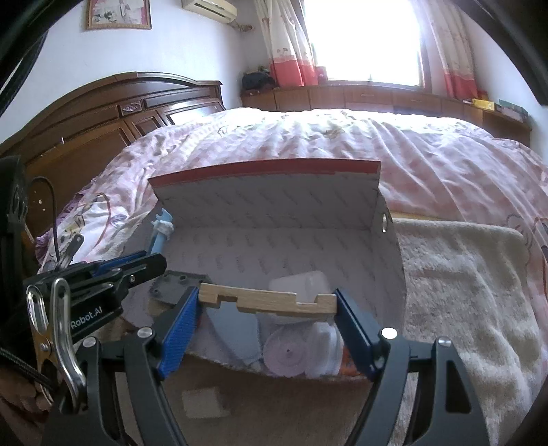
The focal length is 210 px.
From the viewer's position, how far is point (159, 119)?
1022mm

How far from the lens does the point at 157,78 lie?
95.5 centimetres

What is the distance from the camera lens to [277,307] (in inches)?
4.08

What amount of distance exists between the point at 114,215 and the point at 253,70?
102.28 inches

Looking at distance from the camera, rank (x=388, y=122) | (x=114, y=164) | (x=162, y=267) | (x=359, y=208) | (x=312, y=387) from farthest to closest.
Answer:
(x=114, y=164), (x=388, y=122), (x=359, y=208), (x=162, y=267), (x=312, y=387)

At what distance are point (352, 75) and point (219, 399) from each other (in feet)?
9.537

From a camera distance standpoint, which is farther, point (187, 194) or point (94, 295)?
point (187, 194)

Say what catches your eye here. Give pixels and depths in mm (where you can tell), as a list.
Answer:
- cream towel (462,274)
- white plastic case (301,285): 166 mm
- dark grey plate (175,285): 204 mm
- small white container (322,347): 107 mm
- notched wooden strip (269,300): 106 mm
- pale round disc (286,353): 146 mm

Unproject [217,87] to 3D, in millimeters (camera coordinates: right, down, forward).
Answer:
(-450, -1381, 1586)

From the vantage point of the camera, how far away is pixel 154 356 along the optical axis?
6.3cm

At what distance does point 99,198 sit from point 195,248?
41.4 centimetres

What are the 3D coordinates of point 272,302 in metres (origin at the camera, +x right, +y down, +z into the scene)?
(0.004, 0.035, 0.105)

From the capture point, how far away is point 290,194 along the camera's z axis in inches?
8.30

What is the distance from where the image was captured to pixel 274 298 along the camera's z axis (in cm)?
10.6

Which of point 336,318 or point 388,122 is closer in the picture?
point 336,318

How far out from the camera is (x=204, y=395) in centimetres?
11.4

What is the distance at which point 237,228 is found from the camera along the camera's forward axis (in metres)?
0.267

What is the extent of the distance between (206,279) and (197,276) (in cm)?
1.2
